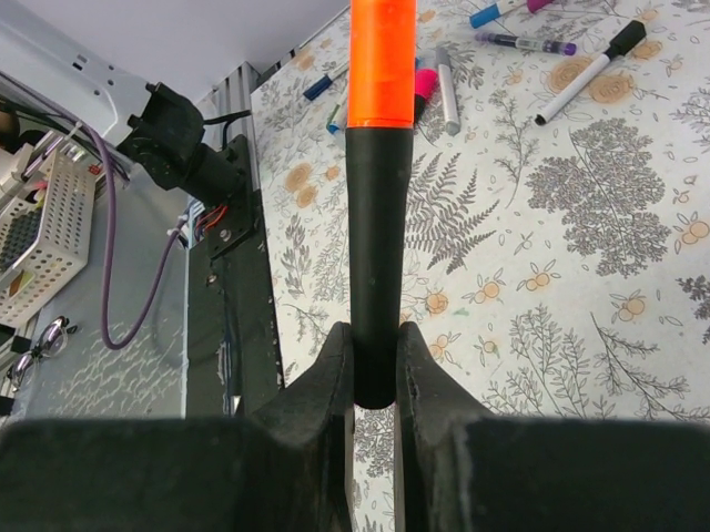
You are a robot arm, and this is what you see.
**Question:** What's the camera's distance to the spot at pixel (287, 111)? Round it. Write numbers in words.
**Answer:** Twenty-six inches

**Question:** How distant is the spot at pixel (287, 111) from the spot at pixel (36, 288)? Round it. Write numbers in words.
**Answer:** Twenty-one inches

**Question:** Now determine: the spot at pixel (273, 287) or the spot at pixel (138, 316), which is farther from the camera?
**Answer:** The spot at pixel (138, 316)

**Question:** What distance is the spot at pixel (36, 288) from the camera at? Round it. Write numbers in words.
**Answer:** Thirty-two inches

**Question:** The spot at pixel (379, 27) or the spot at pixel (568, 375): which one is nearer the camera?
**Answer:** The spot at pixel (379, 27)

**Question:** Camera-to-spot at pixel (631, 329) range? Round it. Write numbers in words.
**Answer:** Eleven inches

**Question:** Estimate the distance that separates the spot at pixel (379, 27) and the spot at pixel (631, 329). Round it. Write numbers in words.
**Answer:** Ten inches

